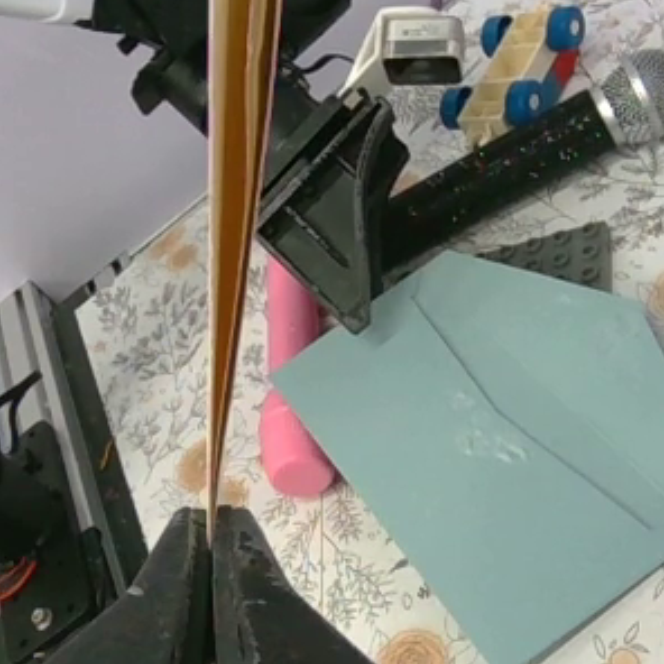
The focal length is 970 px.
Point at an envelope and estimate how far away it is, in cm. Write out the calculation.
Pixel: (499, 416)
Opposite edges: (388, 530), (650, 329)
Apparent size = sqrt((650 - 388)**2 + (530 - 329)**2) = 330 px
Actual size ~ 16.0 cm
Depth = focal length * actual size / apparent size = 970 * 16.0 / 330 = 47.0 cm
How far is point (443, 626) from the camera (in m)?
0.47
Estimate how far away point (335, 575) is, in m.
0.52
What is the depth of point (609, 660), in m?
0.41
